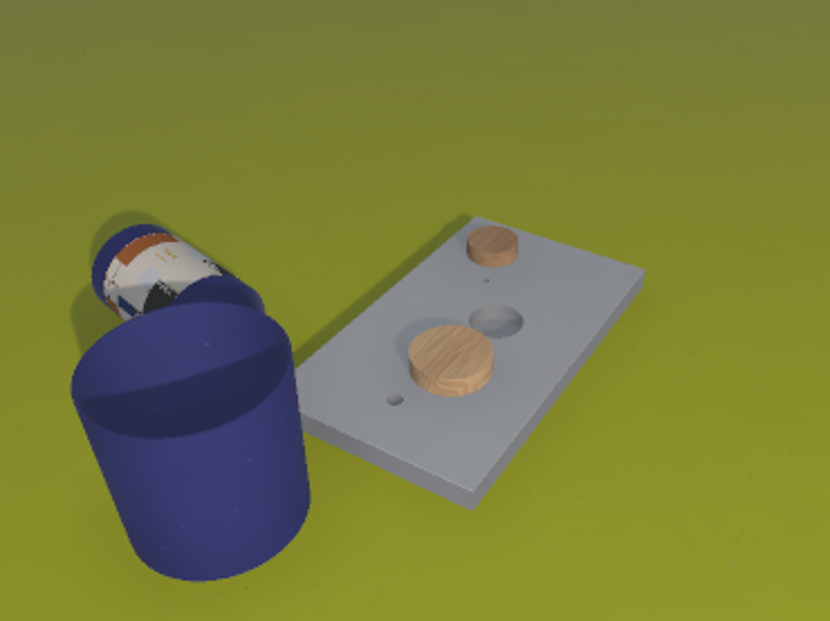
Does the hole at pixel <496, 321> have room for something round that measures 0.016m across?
yes
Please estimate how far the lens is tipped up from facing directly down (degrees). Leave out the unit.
53
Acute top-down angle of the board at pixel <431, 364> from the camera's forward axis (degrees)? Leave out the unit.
35
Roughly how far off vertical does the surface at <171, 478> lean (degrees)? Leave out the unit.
1
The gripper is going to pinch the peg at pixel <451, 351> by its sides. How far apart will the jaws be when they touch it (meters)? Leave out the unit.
0.046
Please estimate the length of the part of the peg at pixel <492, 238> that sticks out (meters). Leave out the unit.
0.011
